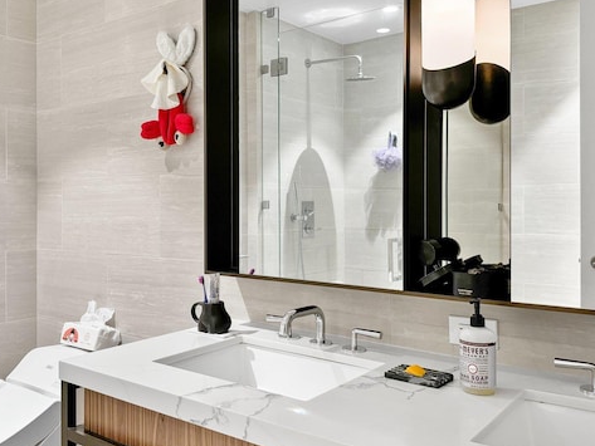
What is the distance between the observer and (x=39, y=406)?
5.95 feet

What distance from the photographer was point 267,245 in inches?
69.6

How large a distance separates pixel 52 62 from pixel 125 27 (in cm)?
47

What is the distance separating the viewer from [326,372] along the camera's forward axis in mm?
1455

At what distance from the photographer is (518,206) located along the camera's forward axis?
4.28ft

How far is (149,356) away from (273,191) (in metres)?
0.61

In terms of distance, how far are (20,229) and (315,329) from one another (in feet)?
4.53

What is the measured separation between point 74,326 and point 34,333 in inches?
18.4

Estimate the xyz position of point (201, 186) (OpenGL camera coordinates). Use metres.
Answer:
(-0.30, 0.12, -1.87)

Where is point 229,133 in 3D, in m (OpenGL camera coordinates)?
(-0.21, 0.28, -1.85)

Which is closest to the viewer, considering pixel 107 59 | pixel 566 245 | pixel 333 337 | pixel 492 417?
pixel 492 417

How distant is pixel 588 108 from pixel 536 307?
415 mm

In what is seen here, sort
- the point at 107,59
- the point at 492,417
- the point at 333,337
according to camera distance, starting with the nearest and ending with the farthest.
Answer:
the point at 492,417, the point at 333,337, the point at 107,59

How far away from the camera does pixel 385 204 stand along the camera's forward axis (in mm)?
1514

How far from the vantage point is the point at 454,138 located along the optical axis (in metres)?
1.40

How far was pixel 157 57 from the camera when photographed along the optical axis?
6.49ft

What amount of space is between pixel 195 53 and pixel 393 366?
1141 millimetres

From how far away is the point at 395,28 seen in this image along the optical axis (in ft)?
4.84

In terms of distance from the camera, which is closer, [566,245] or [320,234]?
[566,245]

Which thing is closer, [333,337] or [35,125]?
[333,337]

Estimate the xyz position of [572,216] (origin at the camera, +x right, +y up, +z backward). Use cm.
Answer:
(56, 1, -124)

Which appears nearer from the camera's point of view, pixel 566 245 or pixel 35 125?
pixel 566 245

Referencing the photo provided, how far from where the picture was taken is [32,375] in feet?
6.52
